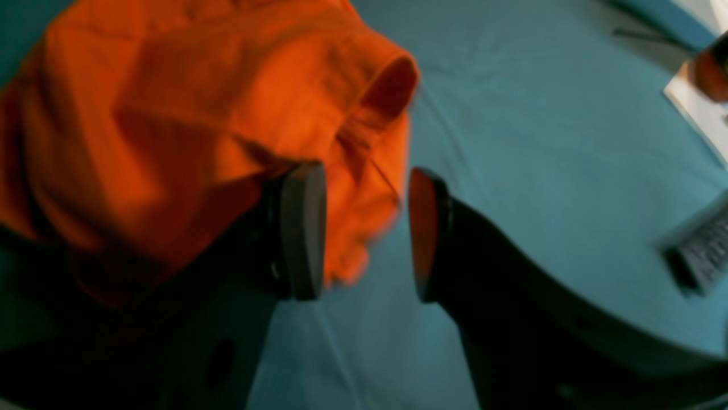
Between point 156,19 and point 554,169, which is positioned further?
point 554,169

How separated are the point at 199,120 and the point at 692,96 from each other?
44.0cm

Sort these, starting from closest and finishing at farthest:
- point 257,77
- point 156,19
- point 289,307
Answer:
1. point 257,77
2. point 156,19
3. point 289,307

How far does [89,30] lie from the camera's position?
0.420 feet

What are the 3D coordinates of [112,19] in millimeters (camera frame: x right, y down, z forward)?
(-111, -82, 136)

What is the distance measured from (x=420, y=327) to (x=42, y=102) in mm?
213

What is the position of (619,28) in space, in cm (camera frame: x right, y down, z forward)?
(26.7, -18.5, 32.3)

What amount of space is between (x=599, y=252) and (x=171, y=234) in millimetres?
277

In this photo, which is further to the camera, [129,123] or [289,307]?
[289,307]

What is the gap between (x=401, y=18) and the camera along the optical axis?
27.5 centimetres

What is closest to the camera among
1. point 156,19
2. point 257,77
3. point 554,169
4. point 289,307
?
point 257,77

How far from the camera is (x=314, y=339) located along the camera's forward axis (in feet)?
0.61

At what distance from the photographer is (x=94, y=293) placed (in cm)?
15.6

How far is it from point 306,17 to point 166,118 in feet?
0.25

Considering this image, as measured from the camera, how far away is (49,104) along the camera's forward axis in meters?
0.12

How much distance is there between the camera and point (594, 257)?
0.23 metres

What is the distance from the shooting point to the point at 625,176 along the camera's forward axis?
26.0cm

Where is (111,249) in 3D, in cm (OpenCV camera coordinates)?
(-10.3, 1.8, 12.6)

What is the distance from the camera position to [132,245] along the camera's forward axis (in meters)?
0.12

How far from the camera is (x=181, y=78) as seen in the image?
12.3cm

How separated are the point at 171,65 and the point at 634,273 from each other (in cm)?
32.1

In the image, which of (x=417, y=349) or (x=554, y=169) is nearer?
(x=417, y=349)

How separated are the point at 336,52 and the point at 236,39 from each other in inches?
1.65
